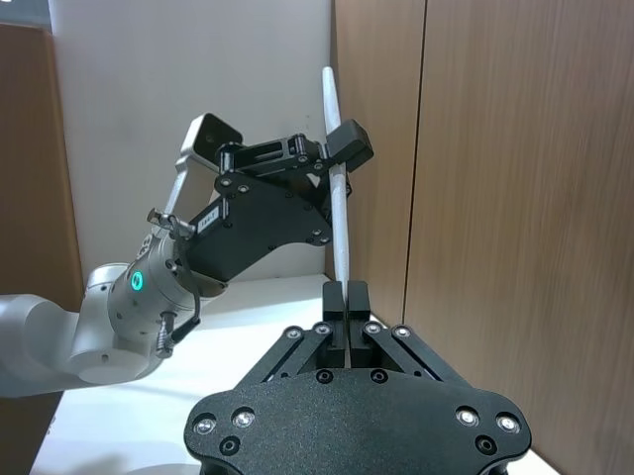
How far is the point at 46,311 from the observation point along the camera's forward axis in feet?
1.05

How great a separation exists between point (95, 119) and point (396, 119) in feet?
1.79

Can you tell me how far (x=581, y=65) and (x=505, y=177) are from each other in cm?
12.2

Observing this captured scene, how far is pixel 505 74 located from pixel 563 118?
0.09m

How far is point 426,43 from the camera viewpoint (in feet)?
1.71

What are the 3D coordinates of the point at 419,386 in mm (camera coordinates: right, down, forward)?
(31, 46, 119)

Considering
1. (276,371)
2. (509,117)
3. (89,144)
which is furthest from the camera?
(89,144)

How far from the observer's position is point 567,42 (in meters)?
0.34

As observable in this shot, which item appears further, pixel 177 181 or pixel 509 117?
pixel 509 117

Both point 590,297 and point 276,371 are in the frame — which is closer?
point 276,371

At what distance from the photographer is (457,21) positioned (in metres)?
0.47

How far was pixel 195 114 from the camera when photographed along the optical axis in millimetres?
766

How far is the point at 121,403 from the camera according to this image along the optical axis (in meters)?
0.48

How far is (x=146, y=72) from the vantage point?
719 mm

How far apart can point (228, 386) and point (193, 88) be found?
1.824 ft

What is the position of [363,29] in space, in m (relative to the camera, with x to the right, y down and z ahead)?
(0.078, -0.368, 0.682)

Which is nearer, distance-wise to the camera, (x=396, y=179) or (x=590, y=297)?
(x=590, y=297)

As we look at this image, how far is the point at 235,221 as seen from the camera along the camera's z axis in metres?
0.24

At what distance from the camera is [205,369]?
551 mm

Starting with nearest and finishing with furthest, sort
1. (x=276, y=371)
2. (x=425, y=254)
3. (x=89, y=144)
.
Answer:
(x=276, y=371), (x=425, y=254), (x=89, y=144)

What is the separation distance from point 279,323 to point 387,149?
13.92 inches

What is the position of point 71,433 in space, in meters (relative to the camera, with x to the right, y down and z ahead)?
(-0.275, 0.220, 0.429)

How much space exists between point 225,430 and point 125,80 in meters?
0.77
